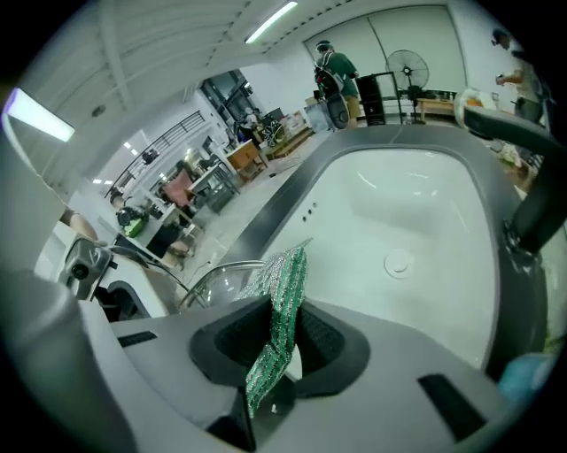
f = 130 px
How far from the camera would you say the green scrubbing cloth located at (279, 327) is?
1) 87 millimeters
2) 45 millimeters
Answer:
1
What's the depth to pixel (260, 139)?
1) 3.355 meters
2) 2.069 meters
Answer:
1
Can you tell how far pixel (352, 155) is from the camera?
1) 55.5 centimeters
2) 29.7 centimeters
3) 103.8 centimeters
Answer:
2
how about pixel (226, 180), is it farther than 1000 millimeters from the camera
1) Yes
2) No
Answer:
1
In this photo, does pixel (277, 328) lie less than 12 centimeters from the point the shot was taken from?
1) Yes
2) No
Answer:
1
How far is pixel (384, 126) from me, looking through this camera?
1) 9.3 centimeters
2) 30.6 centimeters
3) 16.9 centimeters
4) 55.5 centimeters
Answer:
2
